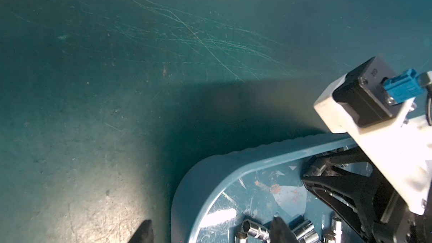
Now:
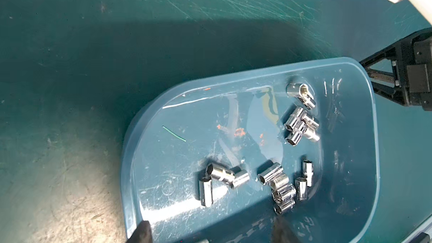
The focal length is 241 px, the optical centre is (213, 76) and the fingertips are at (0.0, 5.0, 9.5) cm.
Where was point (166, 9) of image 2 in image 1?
[219, 71]
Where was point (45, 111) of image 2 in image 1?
[108, 168]
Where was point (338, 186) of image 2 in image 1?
out of view
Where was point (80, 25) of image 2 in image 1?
[144, 88]
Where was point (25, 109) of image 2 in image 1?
[91, 166]
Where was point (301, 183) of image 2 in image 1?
[330, 241]
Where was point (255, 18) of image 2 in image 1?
[298, 77]
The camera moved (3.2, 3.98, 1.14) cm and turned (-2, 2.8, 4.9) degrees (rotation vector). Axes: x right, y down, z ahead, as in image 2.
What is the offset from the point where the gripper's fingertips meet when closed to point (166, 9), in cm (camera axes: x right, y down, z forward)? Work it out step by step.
Match in image 1: (219, 71)
Lens distortion: small, but non-square pixels can throw off triangulation
Depth by eye ≈ 19.6 cm
Right of the camera ≈ -3.8 cm
Down from the camera ≈ -5.1 cm
From the fingertips = (right, down, depth) − fingertips = (-3.8, -5.1, 19.6) − (0.0, 5.0, 9.5) = (-3.8, -10.1, 10.1) cm
Between the fingers? no
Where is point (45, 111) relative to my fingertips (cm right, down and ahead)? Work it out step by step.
Match in image 1: (108, 168)
Lens distortion: small, but non-square pixels can throw off triangulation
Depth by eye ≈ 15.7 cm
Right of the camera ≈ -10.9 cm
Down from the camera ≈ 2.1 cm
From the fingertips = (right, down, depth) − fingertips = (-10.9, 2.1, 15.7) − (0.0, 5.0, 9.5) = (-10.9, -2.9, 6.2) cm
Between the fingers? no
